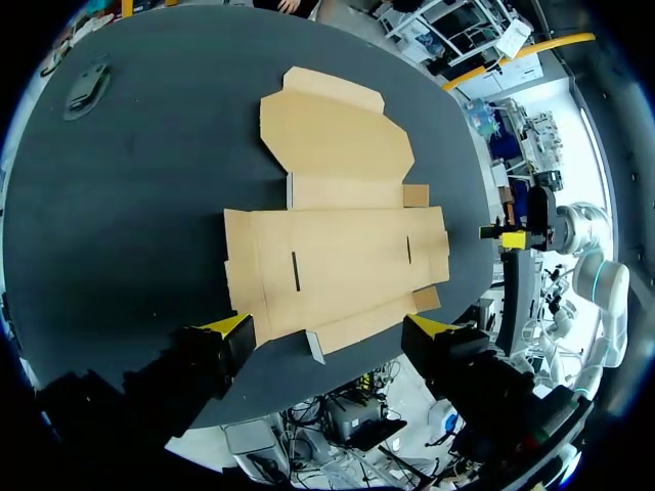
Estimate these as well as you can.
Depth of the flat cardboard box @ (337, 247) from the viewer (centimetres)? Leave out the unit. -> 26.3
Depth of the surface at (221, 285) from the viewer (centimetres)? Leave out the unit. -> 19.5
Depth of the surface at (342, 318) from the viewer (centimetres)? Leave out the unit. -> 25.9
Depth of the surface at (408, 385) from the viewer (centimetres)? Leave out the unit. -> 141.9
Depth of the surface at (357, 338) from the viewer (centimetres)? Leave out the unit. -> 25.9
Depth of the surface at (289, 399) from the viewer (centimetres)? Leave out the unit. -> 21.5
